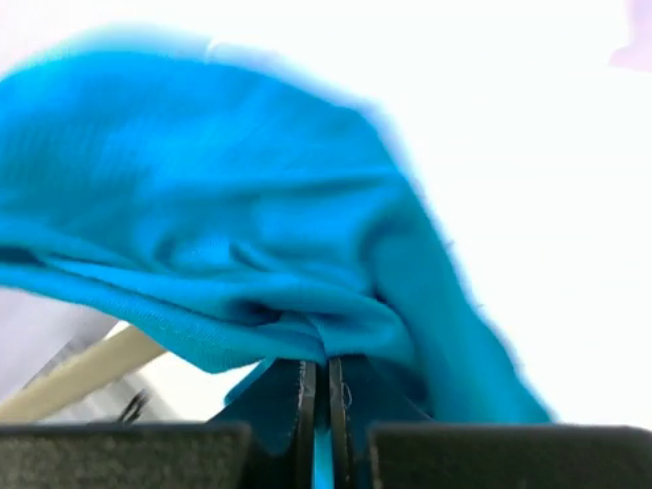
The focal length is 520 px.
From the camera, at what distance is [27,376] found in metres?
0.71

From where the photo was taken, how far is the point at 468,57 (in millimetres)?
557

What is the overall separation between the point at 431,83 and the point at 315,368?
510mm

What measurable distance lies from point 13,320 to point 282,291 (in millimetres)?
687

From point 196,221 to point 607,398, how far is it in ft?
1.55

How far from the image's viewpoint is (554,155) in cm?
66.2

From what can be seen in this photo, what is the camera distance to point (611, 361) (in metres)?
0.48

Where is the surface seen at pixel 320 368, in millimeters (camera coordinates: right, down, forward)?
(-1, 26, 107)

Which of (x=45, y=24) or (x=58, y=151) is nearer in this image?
(x=58, y=151)

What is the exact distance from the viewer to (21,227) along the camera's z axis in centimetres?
11.3

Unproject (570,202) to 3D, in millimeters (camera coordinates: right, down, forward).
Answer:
(288, -49, 608)

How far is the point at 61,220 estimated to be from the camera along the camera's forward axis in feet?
0.38

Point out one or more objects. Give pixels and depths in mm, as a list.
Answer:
- t-shirt (206, 237): 121 mm

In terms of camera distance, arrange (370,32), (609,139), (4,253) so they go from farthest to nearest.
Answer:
(609,139) > (370,32) > (4,253)

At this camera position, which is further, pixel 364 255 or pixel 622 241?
pixel 622 241

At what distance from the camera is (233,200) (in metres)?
0.12

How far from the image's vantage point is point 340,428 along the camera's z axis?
0.253 ft

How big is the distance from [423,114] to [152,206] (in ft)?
1.67
